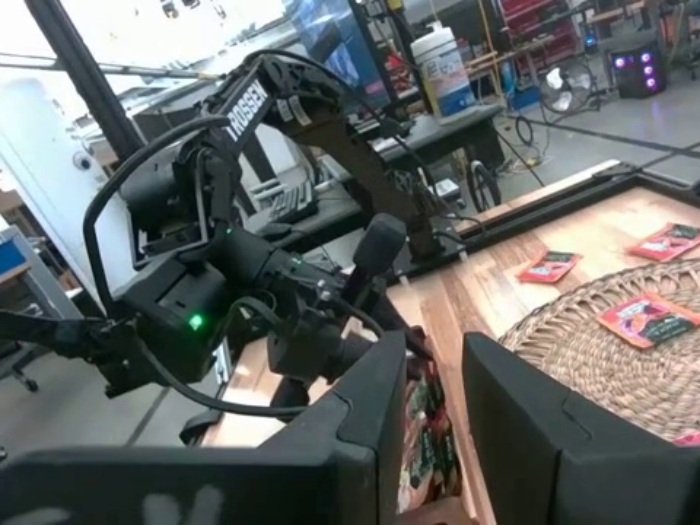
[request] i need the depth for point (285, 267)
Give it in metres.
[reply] Somewhere near 0.369 m.
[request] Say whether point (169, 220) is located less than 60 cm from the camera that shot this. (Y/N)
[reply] Y
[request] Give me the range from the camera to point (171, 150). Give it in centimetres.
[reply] That's 34.3 cm.
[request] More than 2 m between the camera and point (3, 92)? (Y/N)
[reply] Y
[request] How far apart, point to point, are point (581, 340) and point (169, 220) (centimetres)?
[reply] About 39.9 cm apart.
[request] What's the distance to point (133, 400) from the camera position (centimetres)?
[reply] Roughly 297.8 cm.
